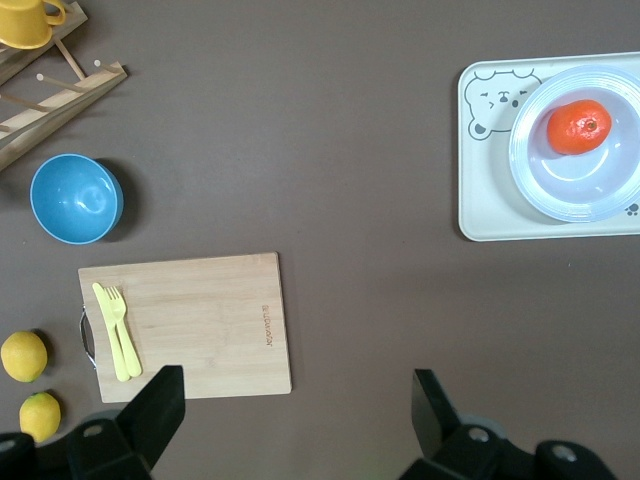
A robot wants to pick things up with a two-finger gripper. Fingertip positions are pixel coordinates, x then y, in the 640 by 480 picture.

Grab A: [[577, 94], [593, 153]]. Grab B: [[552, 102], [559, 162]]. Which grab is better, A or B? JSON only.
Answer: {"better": "A", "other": "slips"}

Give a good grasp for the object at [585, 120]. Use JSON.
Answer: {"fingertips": [[570, 97], [581, 159]]}

